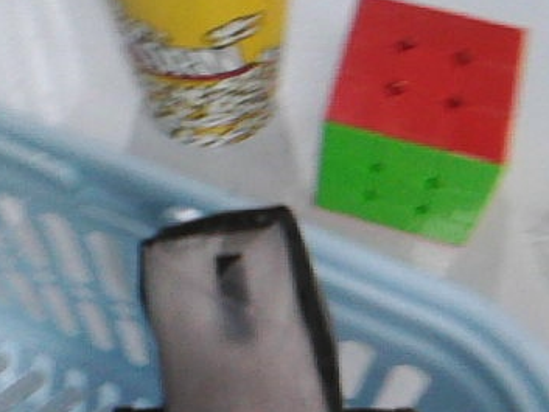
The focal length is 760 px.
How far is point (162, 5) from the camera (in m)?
0.34
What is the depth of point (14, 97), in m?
0.48
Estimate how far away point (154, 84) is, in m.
0.41
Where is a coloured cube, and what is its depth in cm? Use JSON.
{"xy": [426, 86], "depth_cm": 37.6}
